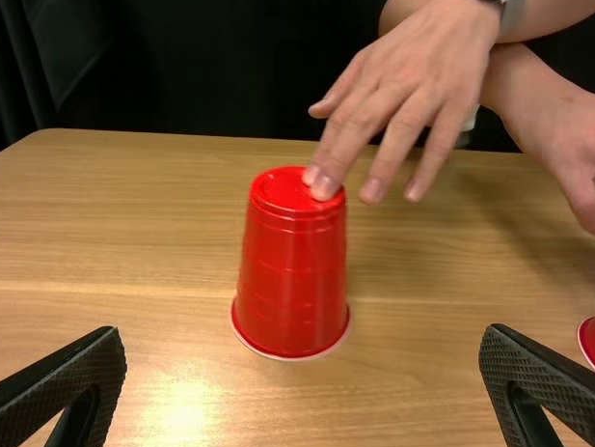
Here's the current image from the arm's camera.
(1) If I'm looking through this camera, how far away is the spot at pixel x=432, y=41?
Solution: 25.2 cm
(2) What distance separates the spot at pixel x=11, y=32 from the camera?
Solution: 59.0 cm
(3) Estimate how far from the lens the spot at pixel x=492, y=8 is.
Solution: 26.6 cm
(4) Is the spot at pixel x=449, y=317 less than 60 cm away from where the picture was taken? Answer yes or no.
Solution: Yes
